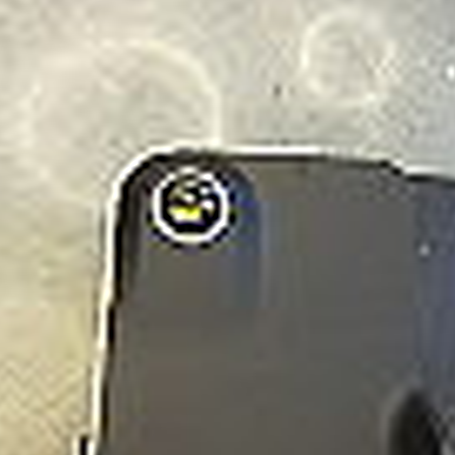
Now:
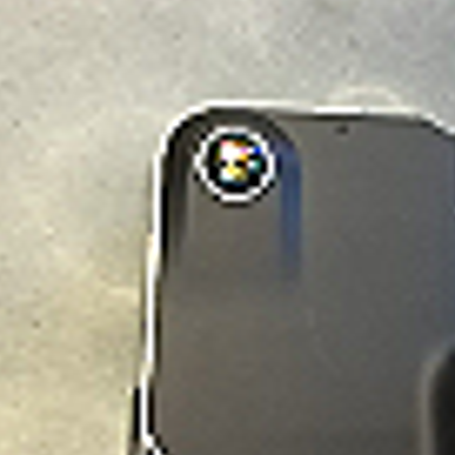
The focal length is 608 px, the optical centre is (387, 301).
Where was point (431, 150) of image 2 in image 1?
[390, 191]
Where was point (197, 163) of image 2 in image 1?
[150, 206]
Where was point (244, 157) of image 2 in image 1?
[197, 198]
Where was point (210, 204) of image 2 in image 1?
[164, 246]
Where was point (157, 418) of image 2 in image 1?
out of view
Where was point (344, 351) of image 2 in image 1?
[301, 395]
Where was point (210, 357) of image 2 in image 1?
[163, 403]
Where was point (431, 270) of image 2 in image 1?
[390, 312]
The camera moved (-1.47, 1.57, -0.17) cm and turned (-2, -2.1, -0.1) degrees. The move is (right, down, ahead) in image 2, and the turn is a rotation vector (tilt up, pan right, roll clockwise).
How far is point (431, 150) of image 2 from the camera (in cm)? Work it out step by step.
Same point in image 1: (390, 191)
Lens distortion: small
Corrected for the turn = (390, 191) rotated by (2, 2.1, 0.1) degrees = (413, 169)
Parallax in y = 169 - 150 = 19 px
Pixels from centre = 169 - 301 = -132 px
Depth = (focal length · move down - pixels from centre · move ahead) / parallax = (608 · 1.57 - (-132) · (-0.17)) / 19 = (954.56 - 22.44) / 19 = 932.12 / 19 = 49.1 cm
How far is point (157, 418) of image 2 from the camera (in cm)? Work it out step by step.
Same point in image 1: out of view, so can't triangulate
Depth by eye ≈ 40.4 cm
